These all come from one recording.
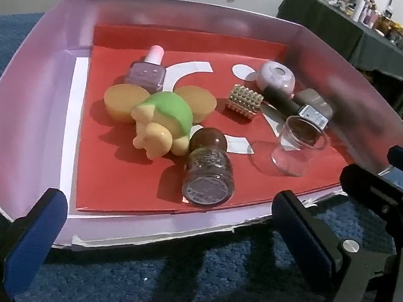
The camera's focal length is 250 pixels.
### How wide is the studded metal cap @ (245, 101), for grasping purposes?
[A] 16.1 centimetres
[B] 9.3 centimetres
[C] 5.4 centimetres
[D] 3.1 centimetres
D

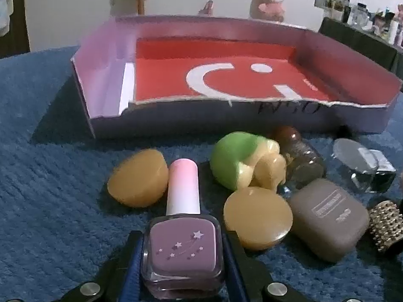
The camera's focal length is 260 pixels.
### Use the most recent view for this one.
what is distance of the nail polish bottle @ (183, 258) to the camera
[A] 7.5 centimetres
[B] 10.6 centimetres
B

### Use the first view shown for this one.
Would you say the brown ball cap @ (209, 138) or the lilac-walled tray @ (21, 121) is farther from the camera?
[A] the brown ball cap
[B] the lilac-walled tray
A

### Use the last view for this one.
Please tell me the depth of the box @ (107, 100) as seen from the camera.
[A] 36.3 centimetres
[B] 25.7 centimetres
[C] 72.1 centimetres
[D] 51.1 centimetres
B

